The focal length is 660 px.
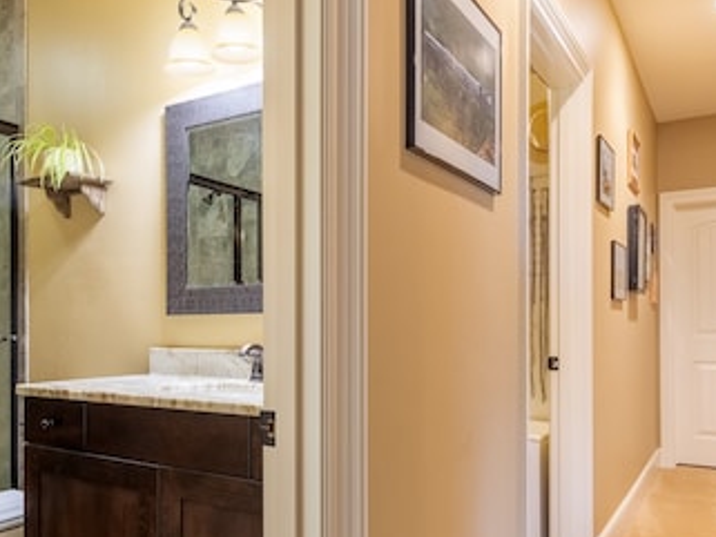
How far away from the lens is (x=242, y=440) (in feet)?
4.85

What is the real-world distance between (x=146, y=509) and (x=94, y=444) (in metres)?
0.26

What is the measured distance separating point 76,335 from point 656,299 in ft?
13.1

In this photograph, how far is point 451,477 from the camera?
141cm

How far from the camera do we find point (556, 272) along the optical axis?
2663 mm

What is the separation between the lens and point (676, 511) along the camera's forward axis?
3.74 meters

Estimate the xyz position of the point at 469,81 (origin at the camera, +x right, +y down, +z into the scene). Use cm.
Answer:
(25, -42, 155)

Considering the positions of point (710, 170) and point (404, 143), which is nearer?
point (404, 143)

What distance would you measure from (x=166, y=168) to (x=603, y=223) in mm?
1910

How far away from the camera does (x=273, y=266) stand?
1.04 m

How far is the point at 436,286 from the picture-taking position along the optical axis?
138 cm

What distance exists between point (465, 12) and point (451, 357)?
0.77m

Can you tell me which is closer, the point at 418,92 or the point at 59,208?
the point at 418,92

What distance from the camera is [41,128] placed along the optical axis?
2745 millimetres

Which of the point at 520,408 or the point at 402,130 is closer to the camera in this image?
the point at 402,130

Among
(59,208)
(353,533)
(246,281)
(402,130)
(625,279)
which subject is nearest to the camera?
(353,533)

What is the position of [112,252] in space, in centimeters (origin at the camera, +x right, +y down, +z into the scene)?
(-101, -6, 265)

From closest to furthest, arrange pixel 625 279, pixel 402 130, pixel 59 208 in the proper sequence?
pixel 402 130
pixel 59 208
pixel 625 279

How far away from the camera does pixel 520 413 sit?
6.11ft

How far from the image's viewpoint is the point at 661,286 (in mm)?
5083

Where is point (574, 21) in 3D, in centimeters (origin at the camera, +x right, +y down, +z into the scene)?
(80, -91, 259)

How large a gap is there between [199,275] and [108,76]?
970 mm

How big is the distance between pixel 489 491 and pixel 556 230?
1348 mm
